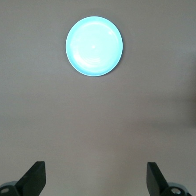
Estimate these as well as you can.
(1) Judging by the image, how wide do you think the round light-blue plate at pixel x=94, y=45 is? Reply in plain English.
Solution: I'd say 7.4 in.
